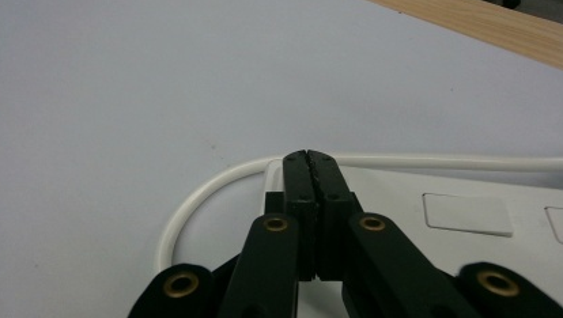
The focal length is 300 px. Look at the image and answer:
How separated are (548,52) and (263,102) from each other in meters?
0.228

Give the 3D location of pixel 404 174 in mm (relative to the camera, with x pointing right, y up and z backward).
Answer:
(49, -6, -117)

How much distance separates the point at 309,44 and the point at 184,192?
0.130m

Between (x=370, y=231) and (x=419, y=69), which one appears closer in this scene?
(x=370, y=231)

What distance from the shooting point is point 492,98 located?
17.2 centimetres

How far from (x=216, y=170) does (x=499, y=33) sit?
0.835ft

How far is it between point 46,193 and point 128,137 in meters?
0.046

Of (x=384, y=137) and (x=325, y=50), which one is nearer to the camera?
(x=384, y=137)

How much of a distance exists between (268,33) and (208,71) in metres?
0.055

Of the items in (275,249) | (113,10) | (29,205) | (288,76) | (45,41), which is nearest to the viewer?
(275,249)

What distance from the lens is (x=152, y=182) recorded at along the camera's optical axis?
145mm

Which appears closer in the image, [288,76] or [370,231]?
[370,231]

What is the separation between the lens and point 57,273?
0.122 m

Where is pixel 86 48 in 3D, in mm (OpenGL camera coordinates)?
(-137, 78, -205)

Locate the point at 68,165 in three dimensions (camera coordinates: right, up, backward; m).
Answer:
(-0.111, -0.003, -0.152)

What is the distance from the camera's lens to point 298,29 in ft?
0.696

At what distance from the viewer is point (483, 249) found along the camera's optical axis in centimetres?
10.0

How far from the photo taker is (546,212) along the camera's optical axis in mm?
107

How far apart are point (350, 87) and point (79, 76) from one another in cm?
17.3

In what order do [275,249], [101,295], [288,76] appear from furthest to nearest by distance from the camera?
[288,76]
[101,295]
[275,249]

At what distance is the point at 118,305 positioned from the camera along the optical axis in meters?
0.115

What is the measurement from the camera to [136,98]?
177 millimetres

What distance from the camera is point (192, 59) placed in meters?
0.196
